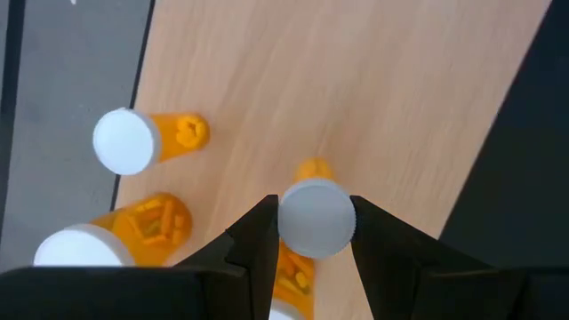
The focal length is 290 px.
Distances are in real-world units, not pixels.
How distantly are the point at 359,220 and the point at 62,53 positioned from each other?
0.81 meters

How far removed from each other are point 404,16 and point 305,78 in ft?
0.19

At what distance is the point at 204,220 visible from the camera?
0.18 meters

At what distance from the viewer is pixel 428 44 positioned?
0.15 m

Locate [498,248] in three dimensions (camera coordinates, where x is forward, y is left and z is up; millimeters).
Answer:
(189, -140, -56)

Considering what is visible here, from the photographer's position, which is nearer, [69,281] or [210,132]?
[69,281]

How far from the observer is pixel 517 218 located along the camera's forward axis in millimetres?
182

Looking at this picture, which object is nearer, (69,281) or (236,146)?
(69,281)

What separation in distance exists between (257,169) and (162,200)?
61mm

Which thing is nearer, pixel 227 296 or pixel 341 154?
pixel 227 296

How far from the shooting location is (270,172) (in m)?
0.17

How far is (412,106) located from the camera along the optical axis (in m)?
0.15

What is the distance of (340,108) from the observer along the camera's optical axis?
157 millimetres

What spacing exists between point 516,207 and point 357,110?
4.81 inches

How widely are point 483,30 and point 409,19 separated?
0.04 meters

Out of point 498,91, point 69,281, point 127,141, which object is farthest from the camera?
point 498,91

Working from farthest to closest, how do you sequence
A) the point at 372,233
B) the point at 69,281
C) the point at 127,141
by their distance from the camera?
the point at 127,141
the point at 372,233
the point at 69,281

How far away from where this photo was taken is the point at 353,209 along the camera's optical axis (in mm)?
92

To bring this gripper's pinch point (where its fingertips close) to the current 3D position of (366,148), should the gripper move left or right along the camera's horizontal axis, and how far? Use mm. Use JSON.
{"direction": "right", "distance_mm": 34}

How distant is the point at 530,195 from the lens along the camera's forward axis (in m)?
0.18

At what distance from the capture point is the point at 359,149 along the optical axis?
0.521 ft

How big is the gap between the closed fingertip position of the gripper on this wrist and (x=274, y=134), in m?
0.07

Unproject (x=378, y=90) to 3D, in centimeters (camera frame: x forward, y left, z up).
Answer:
(15.3, -4.9, 3.9)

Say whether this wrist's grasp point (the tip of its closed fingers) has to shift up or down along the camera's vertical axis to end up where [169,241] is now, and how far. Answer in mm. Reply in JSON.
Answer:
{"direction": "down", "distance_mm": 25}

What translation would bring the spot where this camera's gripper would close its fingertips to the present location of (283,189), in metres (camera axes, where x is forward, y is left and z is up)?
(0.060, 0.012, 0.004)

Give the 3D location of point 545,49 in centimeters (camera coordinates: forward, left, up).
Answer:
(14.3, -12.9, 5.7)

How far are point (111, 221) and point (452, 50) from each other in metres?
0.19
